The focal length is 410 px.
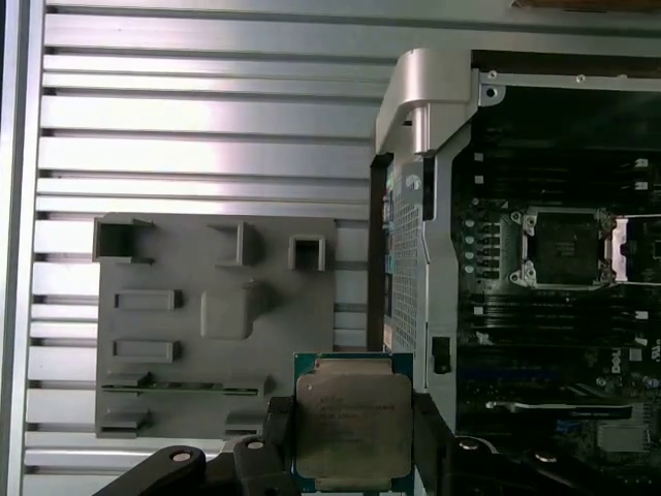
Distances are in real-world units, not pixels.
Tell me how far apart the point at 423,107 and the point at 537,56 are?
68mm

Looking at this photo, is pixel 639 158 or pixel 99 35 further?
pixel 99 35

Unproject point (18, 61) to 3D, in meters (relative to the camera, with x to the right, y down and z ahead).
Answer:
(-0.299, -0.184, 0.391)

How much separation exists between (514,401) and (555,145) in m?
0.227

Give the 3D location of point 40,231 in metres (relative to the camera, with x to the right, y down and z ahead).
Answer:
(-0.274, -0.019, 0.387)

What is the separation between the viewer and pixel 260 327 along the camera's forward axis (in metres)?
0.381

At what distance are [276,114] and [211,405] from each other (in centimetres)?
28.1

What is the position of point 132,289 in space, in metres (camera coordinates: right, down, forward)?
(-0.177, 0.034, 0.369)

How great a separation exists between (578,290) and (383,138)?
0.233 meters

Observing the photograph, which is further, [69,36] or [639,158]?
[69,36]

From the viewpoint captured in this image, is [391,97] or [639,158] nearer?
[391,97]

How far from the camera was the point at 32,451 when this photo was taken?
1.251 feet

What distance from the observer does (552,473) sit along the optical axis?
0.336 ft

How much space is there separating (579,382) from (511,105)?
0.264 metres

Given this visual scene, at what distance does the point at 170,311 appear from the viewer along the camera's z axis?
0.379 m

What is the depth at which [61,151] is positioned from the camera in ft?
1.276

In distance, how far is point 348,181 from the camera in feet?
1.291

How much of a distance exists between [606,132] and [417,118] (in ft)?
0.650

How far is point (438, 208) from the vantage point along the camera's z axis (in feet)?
0.777

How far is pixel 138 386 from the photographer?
35.9cm

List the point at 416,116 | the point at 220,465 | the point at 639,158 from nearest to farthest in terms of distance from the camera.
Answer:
the point at 220,465 < the point at 416,116 < the point at 639,158

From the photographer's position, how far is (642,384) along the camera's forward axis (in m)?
0.372

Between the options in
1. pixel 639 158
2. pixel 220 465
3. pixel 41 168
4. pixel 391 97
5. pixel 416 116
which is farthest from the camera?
pixel 41 168
